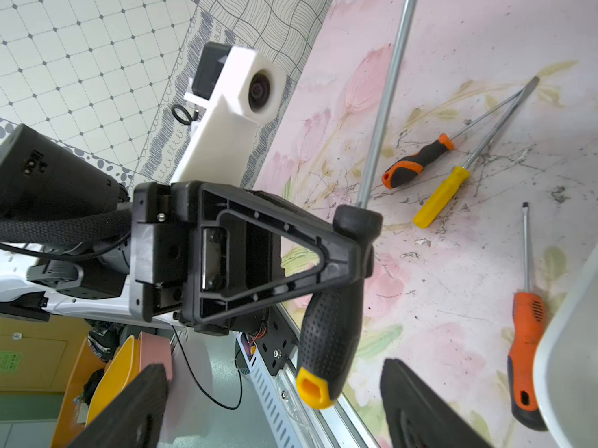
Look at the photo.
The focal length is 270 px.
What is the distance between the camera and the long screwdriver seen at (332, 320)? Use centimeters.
12.0 centimeters

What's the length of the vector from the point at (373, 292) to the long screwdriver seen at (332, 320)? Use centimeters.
23.8 centimeters

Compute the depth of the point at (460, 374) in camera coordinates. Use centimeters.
25.8 centimeters

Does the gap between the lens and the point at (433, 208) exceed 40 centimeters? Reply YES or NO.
NO

